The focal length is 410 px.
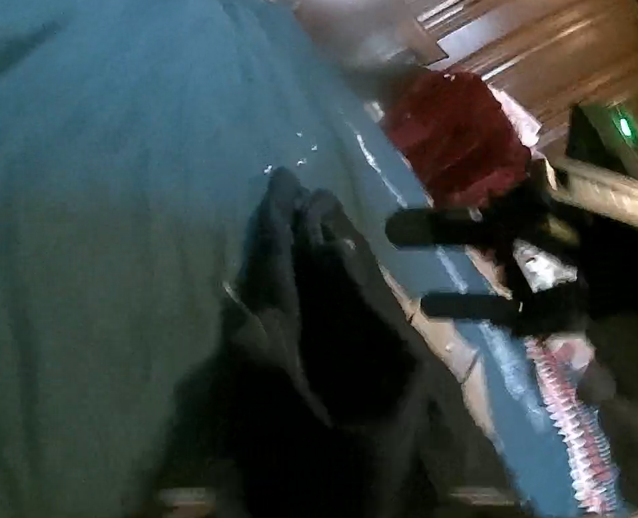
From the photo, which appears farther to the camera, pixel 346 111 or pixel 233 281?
pixel 346 111

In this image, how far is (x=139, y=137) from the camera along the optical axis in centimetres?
17.6

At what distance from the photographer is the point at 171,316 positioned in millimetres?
141

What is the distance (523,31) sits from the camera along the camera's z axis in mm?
1640

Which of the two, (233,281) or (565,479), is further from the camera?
(565,479)

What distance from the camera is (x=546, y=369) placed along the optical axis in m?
1.092

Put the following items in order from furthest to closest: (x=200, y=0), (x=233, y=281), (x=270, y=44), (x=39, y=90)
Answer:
(x=270, y=44) > (x=200, y=0) > (x=233, y=281) > (x=39, y=90)

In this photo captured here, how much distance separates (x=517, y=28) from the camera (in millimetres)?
1641

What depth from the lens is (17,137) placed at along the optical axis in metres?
0.113

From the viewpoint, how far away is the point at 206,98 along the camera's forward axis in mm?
259

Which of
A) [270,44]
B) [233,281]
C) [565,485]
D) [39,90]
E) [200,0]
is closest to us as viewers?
[39,90]

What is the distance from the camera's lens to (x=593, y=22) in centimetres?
153.5

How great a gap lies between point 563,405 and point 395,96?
3.936 feet

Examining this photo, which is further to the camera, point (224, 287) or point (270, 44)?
point (270, 44)

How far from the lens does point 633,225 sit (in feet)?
0.401

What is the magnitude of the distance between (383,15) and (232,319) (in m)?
1.912

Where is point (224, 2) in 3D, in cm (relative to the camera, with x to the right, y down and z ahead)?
(-12.8, -34.5, 46.3)

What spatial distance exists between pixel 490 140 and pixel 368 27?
31.78 inches

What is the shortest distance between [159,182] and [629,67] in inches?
97.77

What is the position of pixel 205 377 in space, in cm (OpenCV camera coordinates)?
(-4.1, 4.2, 14.0)

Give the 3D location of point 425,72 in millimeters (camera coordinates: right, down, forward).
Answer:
(390, -727, 1431)

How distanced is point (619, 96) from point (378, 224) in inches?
84.28

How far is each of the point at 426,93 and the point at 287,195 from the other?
4.336 ft
